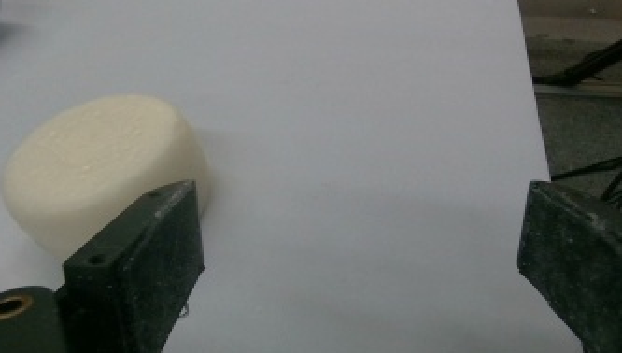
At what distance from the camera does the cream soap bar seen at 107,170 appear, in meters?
0.132 m

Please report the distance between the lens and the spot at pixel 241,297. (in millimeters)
134 mm

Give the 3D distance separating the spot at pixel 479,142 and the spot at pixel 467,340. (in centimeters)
8.5 cm

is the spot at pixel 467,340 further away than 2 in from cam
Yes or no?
Yes

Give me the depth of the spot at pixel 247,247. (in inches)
5.8 in

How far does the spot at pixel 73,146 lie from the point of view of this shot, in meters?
0.143 m

